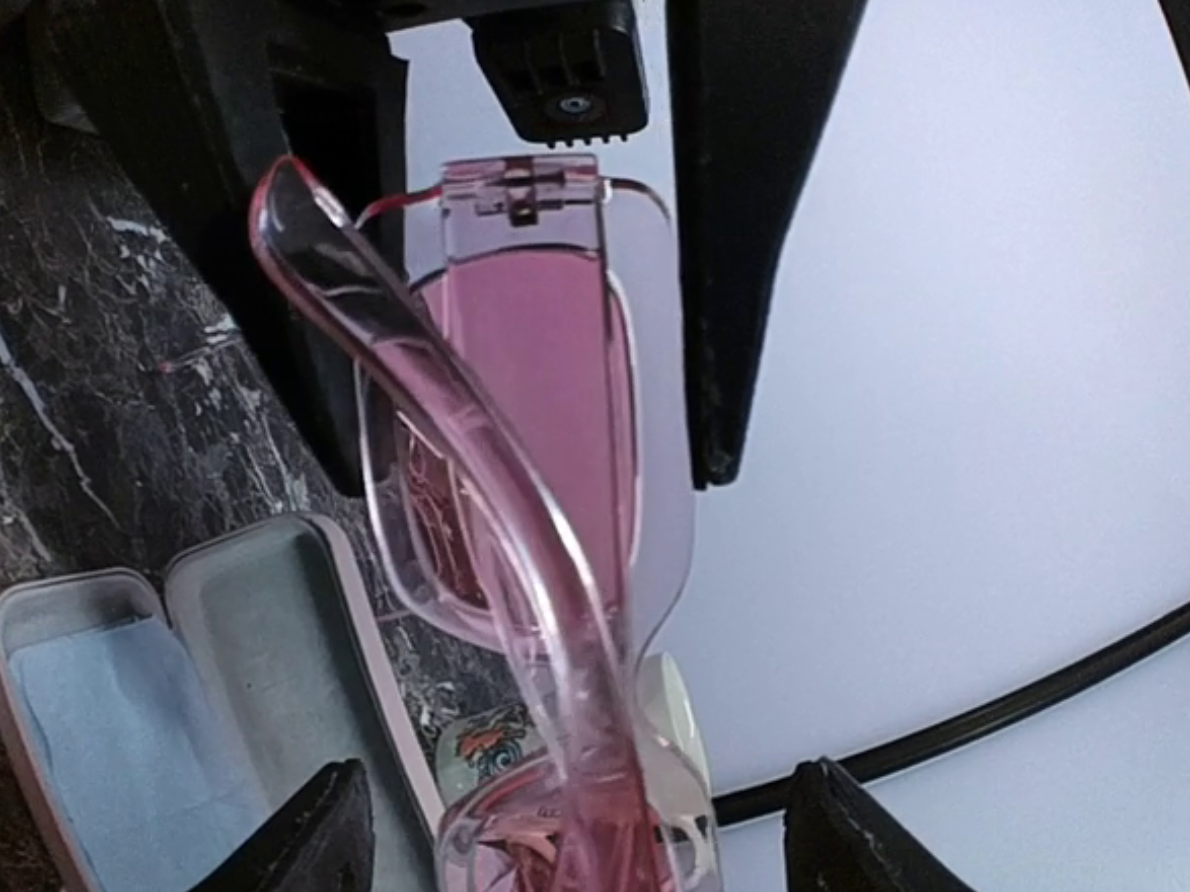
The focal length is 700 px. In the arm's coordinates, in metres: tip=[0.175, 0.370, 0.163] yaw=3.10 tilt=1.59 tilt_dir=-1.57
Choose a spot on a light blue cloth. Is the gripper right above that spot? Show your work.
Light blue cloth: at (161, 799)
Spot straight below the gripper: (13, 856)
Offset right in the image ≈ 0.027 m
Offset up in the image ≈ 0.046 m
Image right, in the arm's axes = (cos(yaw), sin(yaw)) = (cos(3.10), sin(3.10)) = (-0.999, 0.042)
Image up, in the arm's axes = (-sin(yaw), cos(yaw)) = (-0.042, -0.999)
Move = offset right × image right + offset up × image up = 0.027 × (-0.999, 0.042) + 0.046 × (-0.042, -0.999) = (-0.029, -0.045) m
Goal = tip + move = (0.175, 0.370) + (-0.029, -0.045) = (0.146, 0.325) m
Distance to move = √((-0.029)² + (-0.045)²) = 0.054 m
Lined up (within 0.02 m)? 0.054 ≥ 0.02, so no
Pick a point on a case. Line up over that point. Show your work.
Case: at (171, 718)
Spot straight below the gripper: (13, 856)
Offset right in the image ≈ 0.010 m
Offset up in the image ≈ 0.064 m
Image right, in the arm's axes = (cos(yaw), sin(yaw)) = (cos(3.10), sin(3.10)) = (-0.999, 0.042)
Image up, in the arm's axes = (-sin(yaw), cos(yaw)) = (-0.042, -0.999)
Move = offset right × image right + offset up × image up = 0.010 × (-0.999, 0.042) + 0.064 × (-0.042, -0.999) = (-0.013, -0.064) m
Goal = tip + move = (0.175, 0.370) + (-0.013, -0.064) = (0.162, 0.306) m
Distance to move = √((-0.013)² + (-0.064)²) = 0.065 m
Lined up before moving (within 0.02 m)? 0.065 ≥ 0.02, so no
